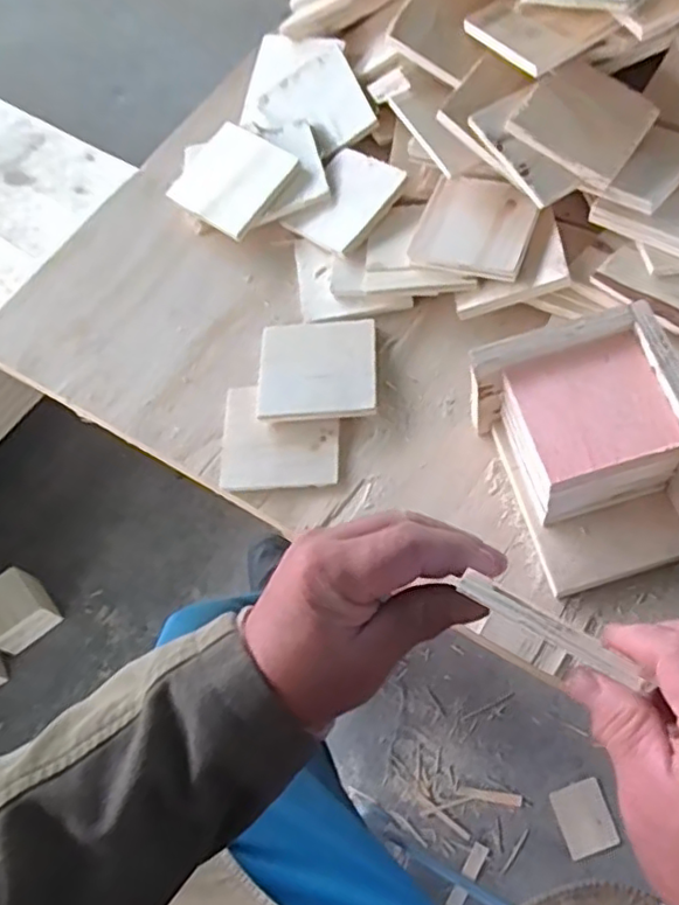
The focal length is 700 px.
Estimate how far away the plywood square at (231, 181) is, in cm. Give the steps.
Endpoints: (186, 150), (274, 198)
Real size ≈ 9.3 cm
Size in the image = √((274 − 186)² + (198 − 150)²) = 100 px
Distance = focal length × real size / size in the image = 700 × 9.3 / 100 = 65.1 cm
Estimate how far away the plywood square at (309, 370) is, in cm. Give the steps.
Endpoints: (258, 370), (376, 369)
Real size ≈ 9.8 cm
Size in the image = √((376 − 258)² + (370 − 369)²) = 118 px
Distance = focal length × real size / size in the image = 700 × 9.8 / 118 = 58.1 cm
